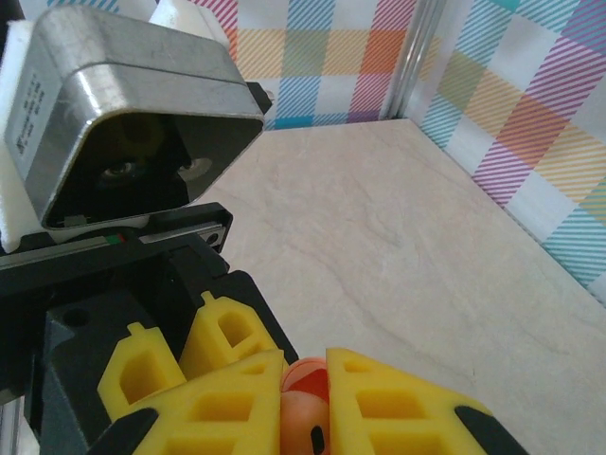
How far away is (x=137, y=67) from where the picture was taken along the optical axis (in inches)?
2.46

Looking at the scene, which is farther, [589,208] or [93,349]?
[589,208]

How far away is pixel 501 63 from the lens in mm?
617

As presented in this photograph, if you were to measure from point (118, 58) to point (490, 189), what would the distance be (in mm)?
727

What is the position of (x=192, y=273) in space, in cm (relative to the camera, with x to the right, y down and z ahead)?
(-3.3, 1.4, 11.7)

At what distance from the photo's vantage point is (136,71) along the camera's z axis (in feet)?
0.203

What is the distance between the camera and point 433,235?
569 millimetres

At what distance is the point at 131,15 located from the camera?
53.6 centimetres

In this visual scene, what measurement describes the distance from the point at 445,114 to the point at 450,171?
12.7cm

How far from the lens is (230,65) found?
3.23 inches

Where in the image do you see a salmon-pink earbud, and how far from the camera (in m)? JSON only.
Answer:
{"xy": [305, 428], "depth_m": 0.080}

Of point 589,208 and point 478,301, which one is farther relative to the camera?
point 589,208

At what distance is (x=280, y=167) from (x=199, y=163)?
553mm

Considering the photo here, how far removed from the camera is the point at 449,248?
0.554 metres

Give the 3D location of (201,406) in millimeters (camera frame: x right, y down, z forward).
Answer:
(-19, 34, 70)

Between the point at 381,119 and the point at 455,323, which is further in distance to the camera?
the point at 381,119

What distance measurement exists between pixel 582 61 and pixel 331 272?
45.5cm

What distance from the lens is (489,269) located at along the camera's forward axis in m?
0.536
